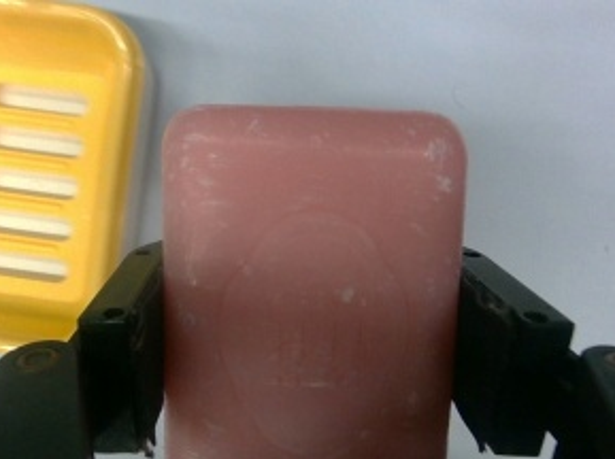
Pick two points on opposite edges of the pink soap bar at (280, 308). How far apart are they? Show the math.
Actual span ≈ 4.5 cm
Edges: (167, 308), (456, 308)
Span in the image = 456 − 167 = 289 px
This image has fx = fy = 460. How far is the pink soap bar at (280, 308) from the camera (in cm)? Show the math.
Distance = focal length × actual span / span in the image = 460 × 4.5 / 289 = 7.2 cm
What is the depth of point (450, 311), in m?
0.07
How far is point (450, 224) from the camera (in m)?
0.07
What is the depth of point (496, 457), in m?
0.20
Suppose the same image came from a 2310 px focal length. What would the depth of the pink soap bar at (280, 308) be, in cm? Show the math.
Distance = focal length × actual span / span in the image = 2310 × 4.5 / 289 = 36.0 cm
